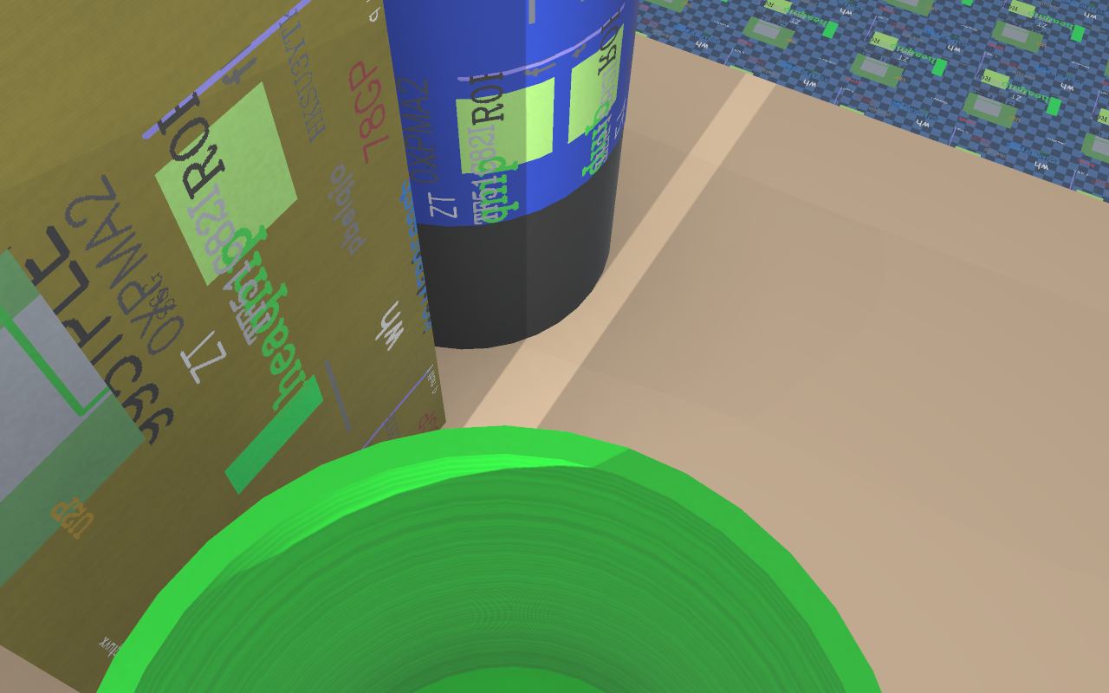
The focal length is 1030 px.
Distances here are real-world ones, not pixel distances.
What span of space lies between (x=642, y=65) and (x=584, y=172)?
0.084 m

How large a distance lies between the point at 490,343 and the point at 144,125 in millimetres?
118

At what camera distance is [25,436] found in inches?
3.77

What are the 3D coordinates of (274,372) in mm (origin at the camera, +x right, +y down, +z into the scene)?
(-35, 3, 130)

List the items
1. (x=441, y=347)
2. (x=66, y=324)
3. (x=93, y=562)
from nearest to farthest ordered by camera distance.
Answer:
1. (x=66, y=324)
2. (x=93, y=562)
3. (x=441, y=347)

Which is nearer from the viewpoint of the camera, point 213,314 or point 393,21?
point 213,314

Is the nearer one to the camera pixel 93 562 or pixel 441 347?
pixel 93 562

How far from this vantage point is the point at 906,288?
0.215 m

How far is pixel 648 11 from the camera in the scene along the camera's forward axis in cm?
160.9

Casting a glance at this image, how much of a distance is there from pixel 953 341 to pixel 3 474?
0.570 feet

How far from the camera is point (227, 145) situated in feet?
0.327

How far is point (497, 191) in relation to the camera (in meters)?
0.164

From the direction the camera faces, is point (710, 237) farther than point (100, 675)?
Yes

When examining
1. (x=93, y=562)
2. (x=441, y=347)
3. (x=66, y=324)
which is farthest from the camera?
(x=441, y=347)

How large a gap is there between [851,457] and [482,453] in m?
0.116

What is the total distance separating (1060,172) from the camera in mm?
1459

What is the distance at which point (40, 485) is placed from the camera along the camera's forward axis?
3.99 inches

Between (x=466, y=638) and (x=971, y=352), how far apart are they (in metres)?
0.119

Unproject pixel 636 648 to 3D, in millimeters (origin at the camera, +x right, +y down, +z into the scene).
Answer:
(11, 41, 139)

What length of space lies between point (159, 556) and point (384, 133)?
0.195 ft

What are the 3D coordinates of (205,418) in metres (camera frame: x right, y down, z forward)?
(-0.041, 0.009, 0.121)

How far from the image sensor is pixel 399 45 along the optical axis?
137mm

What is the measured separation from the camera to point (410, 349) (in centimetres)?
16.3
